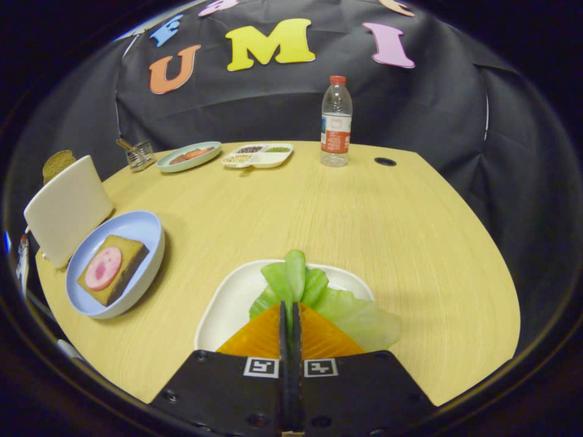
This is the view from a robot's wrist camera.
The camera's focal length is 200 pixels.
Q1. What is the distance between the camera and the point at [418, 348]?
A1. approx. 9.8 centimetres

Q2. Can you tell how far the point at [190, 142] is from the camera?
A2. approx. 78.3 centimetres

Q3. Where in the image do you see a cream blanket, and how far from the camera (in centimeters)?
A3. This image doesn't seem to have a cream blanket in it.

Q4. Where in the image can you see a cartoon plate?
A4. I can't answer that: there isn't a cartoon plate in the photo.

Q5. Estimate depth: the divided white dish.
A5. approx. 46.7 centimetres

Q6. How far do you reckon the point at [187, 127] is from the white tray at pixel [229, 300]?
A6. approx. 92.1 centimetres

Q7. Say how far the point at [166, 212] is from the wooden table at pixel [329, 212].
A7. approx. 29.2 centimetres

